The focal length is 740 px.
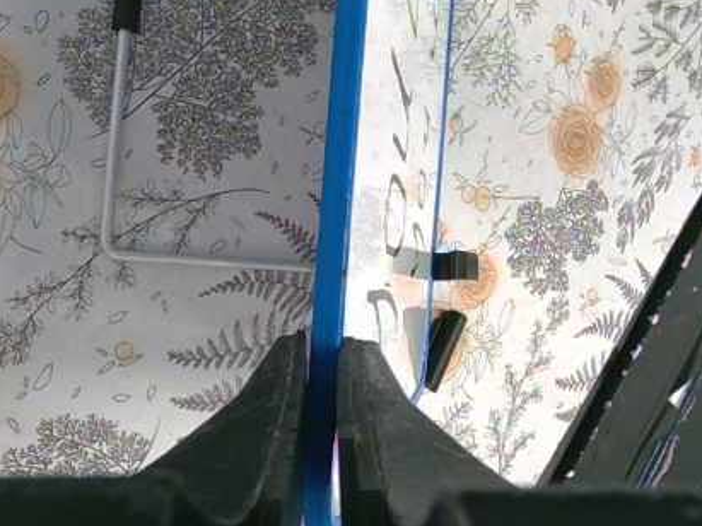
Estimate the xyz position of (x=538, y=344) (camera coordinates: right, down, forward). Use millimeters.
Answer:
(107, 46, 419)

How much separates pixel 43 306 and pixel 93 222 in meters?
0.038

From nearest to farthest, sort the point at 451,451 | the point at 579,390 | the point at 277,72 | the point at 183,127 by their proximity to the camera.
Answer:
1. the point at 451,451
2. the point at 183,127
3. the point at 277,72
4. the point at 579,390

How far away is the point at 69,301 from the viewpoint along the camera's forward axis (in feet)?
0.940

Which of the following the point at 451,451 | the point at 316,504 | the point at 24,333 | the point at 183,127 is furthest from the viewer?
the point at 183,127

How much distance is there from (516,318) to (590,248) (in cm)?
6.9

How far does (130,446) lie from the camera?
30.3 centimetres

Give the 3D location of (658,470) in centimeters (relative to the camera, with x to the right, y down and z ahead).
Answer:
(19.8, 13.4, 47.4)

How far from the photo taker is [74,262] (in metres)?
0.287

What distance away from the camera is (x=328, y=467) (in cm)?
12.1

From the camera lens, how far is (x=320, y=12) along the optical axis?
0.334m

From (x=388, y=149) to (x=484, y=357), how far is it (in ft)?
0.812

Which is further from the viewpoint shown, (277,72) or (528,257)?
(528,257)

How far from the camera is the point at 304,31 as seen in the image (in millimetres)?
330

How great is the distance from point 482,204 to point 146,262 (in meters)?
0.181

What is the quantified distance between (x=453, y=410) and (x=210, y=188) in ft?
0.577

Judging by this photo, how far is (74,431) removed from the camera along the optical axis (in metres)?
0.291

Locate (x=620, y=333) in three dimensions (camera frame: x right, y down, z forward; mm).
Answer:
(166, 44, 454)

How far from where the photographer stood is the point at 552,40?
410 mm

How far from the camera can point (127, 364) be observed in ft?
0.984

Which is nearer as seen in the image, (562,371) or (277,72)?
(277,72)

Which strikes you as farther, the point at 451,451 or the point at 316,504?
the point at 316,504

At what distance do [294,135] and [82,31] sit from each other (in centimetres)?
9.8
